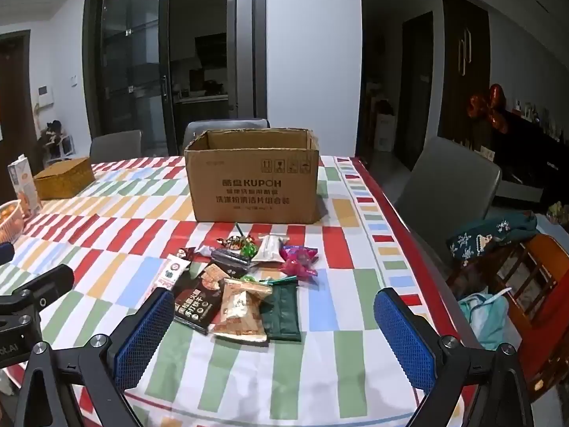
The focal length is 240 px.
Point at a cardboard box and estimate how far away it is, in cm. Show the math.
Pixel: (243, 175)
Edge pixels: (187, 177), (316, 175)
Apparent span = √((316 - 187)² + (177 - 175)²) = 129 px
Actual span ≈ 22.8 cm
Distance from the camera = focal length · actual span / apparent span = 240 · 22.8 / 129 = 42.4 cm
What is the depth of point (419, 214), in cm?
78.6
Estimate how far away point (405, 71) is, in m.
2.66
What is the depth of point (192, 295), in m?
0.30
